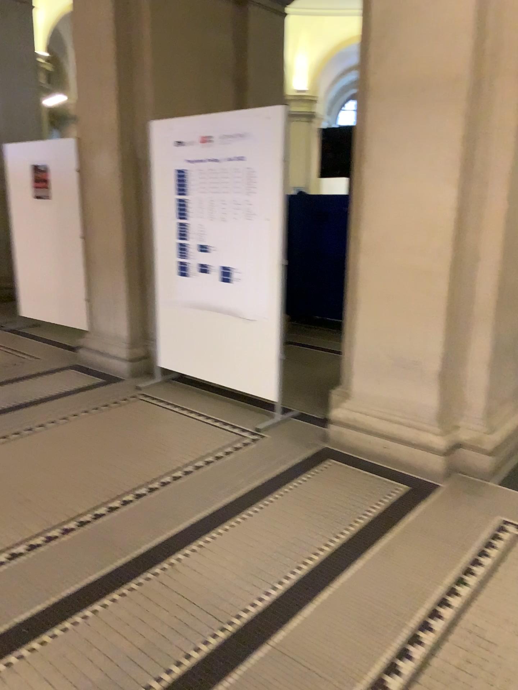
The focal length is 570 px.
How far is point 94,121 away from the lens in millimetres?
4500

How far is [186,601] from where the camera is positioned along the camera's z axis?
81.5 inches

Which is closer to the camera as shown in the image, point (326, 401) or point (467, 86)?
point (467, 86)

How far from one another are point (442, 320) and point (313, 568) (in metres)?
1.37

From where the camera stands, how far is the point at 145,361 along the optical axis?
486 centimetres

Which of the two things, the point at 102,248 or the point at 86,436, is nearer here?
the point at 86,436

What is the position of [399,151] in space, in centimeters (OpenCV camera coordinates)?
(72, -95, 293)

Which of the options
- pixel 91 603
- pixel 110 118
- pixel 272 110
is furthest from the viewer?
pixel 110 118

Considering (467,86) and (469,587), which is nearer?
(469,587)

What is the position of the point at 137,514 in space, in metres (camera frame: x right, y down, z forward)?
(-0.55, 0.82, 2.64)

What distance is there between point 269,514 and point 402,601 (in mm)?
747

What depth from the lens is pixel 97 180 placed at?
4605mm

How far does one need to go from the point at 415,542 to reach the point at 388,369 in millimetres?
1009

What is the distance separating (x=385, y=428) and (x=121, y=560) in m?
1.57

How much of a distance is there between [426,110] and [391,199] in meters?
0.45

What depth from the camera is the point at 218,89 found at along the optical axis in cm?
463

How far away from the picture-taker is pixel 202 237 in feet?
13.1

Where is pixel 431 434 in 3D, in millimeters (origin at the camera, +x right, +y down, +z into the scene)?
(916, 509, 3018)

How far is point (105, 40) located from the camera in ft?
14.1

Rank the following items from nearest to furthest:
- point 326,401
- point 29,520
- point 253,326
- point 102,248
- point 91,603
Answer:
point 91,603, point 29,520, point 253,326, point 326,401, point 102,248

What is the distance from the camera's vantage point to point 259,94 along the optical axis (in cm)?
490

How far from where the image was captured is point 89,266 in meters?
4.83

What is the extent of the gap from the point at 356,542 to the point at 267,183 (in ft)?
6.93
